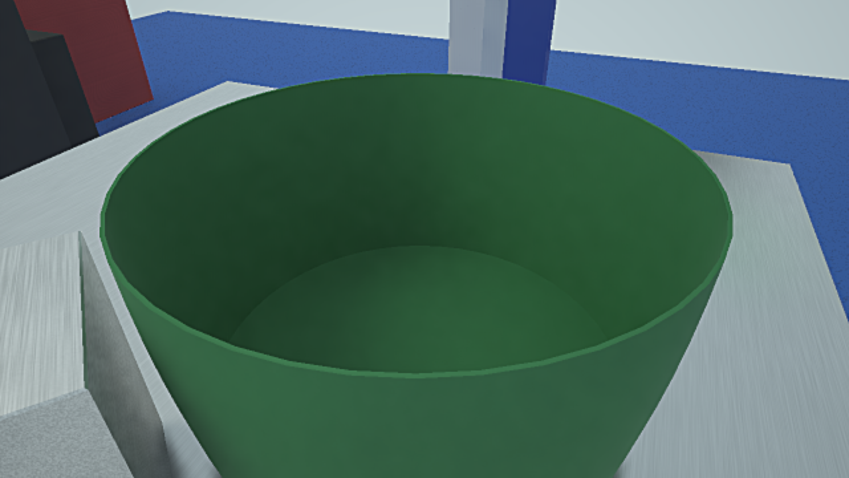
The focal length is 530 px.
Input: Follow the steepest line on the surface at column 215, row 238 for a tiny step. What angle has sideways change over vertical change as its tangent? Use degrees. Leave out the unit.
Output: 5
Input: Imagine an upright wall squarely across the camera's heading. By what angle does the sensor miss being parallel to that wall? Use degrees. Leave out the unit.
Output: 34
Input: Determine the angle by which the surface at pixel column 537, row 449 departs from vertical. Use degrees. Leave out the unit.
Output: 3
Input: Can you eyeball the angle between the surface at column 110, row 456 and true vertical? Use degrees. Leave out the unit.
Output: 0
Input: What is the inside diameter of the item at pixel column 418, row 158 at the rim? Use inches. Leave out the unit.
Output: 9.9
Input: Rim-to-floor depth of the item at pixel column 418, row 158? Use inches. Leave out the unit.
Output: 5.0
